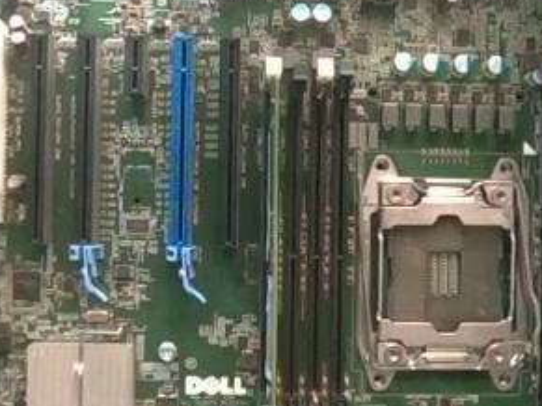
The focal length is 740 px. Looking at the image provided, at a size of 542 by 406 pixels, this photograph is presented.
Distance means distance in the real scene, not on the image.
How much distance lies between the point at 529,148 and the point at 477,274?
0.206ft

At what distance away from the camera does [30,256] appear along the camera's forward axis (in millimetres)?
322

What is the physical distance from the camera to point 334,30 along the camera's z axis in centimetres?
33.1

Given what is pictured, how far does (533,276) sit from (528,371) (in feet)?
0.14

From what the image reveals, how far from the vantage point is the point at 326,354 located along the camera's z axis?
32.3 centimetres

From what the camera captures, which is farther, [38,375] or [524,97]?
[524,97]

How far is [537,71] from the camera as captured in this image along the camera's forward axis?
0.33 m

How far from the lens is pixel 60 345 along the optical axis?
0.32 m

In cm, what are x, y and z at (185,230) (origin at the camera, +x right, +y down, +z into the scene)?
(-3.7, 1.2, 31.8)

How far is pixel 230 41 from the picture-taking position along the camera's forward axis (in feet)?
1.05

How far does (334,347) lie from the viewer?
1.055 feet

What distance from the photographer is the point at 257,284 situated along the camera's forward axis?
32.6 centimetres

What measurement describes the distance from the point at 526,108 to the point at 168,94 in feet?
0.53

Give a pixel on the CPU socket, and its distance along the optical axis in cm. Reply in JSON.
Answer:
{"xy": [442, 269], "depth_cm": 32.7}

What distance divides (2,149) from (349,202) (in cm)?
15.3

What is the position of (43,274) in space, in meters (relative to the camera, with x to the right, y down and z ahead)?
(-0.100, 0.032, 0.322)
